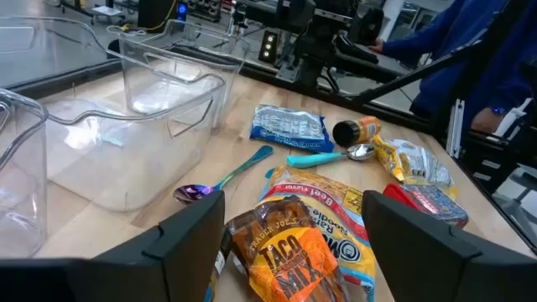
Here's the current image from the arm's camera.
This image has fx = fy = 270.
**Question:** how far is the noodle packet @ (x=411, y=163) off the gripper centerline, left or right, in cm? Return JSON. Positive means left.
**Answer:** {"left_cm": -20.9}

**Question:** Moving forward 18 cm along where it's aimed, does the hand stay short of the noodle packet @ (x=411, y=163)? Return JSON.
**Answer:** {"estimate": true}

